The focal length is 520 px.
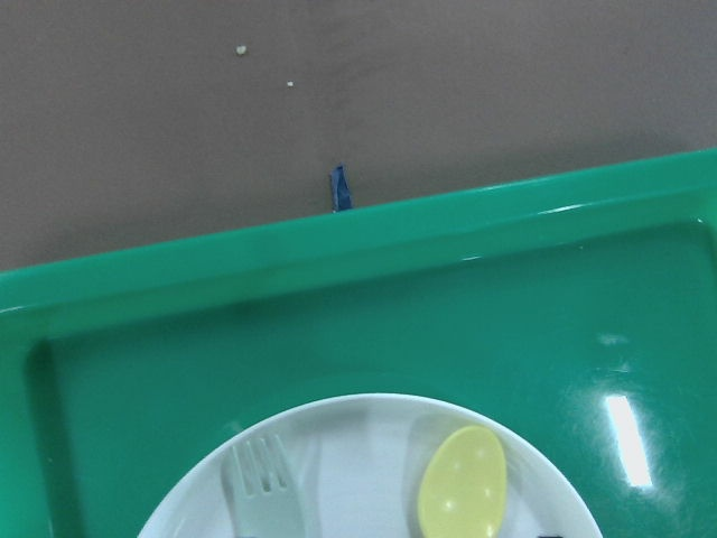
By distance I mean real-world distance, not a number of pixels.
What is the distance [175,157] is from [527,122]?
0.482 ft

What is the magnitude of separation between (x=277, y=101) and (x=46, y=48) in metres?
0.09

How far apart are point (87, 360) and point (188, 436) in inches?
1.93

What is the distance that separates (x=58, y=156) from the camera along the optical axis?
0.20 m

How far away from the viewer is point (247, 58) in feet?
0.69

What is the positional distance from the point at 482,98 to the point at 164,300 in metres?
0.15

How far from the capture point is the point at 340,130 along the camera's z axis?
0.704 ft

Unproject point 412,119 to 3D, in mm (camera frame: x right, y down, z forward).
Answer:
(23, -64, 217)

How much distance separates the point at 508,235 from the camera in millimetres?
215

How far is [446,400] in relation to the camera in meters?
0.22

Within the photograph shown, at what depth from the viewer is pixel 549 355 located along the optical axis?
220 mm

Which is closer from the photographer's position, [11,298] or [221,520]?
[11,298]

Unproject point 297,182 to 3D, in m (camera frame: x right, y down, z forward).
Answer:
(-0.025, -0.036, 0.213)

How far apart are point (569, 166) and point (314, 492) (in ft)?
0.56

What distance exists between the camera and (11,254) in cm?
20.2

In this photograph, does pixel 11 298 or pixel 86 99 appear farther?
pixel 86 99

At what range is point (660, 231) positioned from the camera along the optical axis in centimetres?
22.5

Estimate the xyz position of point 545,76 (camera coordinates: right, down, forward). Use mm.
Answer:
(80, -83, 223)

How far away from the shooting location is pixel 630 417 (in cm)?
22.3

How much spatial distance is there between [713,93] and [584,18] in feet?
0.22
